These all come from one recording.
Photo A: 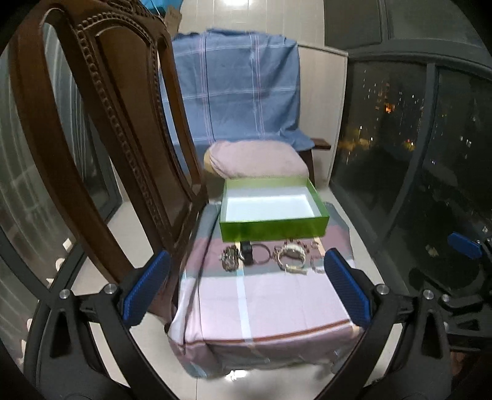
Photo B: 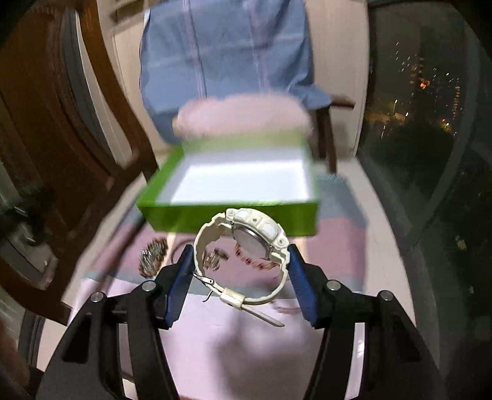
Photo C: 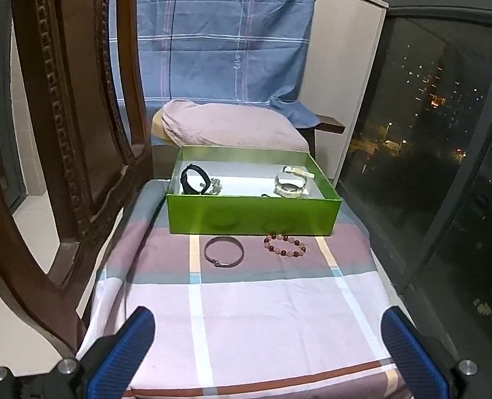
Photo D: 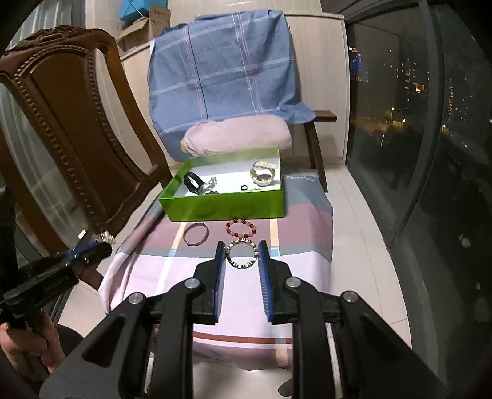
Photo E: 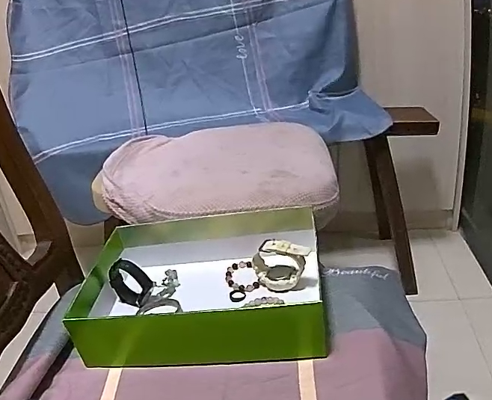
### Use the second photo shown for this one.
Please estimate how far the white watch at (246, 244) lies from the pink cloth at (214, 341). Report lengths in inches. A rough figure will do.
approx 6 in

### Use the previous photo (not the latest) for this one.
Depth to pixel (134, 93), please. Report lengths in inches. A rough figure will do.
44 in or so.

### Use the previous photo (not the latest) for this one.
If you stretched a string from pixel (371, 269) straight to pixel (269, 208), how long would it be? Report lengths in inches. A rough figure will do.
Just about 25 in.

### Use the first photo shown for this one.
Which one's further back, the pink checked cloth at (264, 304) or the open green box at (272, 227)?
The open green box sits farther back.

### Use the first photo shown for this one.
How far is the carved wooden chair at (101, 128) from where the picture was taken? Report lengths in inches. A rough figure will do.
I'd say 7 in.

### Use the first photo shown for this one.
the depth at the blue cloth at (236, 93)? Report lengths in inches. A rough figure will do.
Somewhere near 42 in.

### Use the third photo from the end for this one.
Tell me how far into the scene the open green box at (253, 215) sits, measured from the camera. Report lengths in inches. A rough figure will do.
Close to 17 in.

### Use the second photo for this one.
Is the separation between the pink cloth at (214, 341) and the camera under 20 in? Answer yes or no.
Yes.

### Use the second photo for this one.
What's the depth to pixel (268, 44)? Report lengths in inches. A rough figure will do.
About 29 in.

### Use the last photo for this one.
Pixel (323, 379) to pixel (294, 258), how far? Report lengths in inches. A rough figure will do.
My estimate is 7 in.

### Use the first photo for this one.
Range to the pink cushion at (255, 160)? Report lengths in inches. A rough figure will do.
That's 28 in.

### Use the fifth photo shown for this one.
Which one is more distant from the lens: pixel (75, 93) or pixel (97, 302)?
Looks like pixel (75, 93).

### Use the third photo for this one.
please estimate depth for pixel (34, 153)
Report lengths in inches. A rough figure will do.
About 41 in from the camera.

